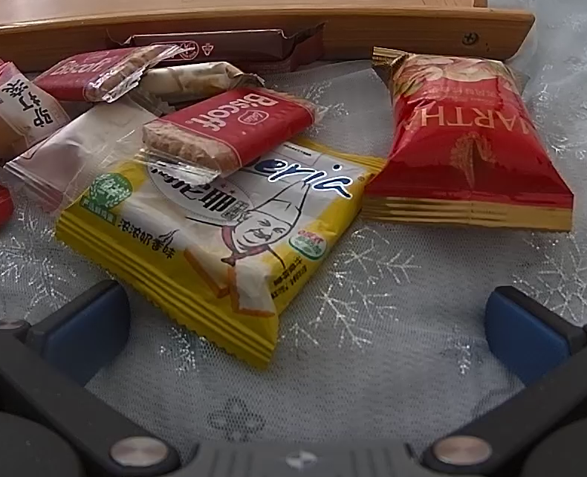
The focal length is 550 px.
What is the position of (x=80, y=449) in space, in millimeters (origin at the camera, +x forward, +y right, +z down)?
(61, -26, 26)

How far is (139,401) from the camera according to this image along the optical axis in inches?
5.25

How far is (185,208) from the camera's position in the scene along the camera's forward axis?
15.3 cm

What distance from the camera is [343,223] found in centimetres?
15.9

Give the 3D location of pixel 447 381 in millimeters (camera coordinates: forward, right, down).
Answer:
(136, 39, 38)

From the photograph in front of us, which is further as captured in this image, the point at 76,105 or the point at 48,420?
the point at 76,105

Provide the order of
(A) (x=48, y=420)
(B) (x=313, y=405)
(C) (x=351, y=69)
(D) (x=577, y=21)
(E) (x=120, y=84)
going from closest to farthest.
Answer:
(A) (x=48, y=420) < (B) (x=313, y=405) < (E) (x=120, y=84) < (C) (x=351, y=69) < (D) (x=577, y=21)

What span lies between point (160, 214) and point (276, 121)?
2.11 inches

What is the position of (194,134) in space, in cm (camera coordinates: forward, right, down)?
(16.2, -3.0, -3.1)

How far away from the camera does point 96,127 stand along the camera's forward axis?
0.579 feet

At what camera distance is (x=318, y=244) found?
15.2 centimetres

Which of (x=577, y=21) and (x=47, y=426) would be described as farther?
(x=577, y=21)

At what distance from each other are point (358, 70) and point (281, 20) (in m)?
0.040

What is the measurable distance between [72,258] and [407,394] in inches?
4.15

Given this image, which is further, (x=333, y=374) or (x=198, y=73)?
(x=198, y=73)

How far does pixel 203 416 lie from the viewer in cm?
13.0

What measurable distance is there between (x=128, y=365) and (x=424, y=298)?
82 mm

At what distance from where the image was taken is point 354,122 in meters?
0.206

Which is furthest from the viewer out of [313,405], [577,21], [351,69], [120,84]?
[577,21]

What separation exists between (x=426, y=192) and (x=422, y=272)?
0.023 metres

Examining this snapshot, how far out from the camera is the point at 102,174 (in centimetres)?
16.1

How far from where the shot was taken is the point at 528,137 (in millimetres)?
154

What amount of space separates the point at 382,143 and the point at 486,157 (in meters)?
0.051
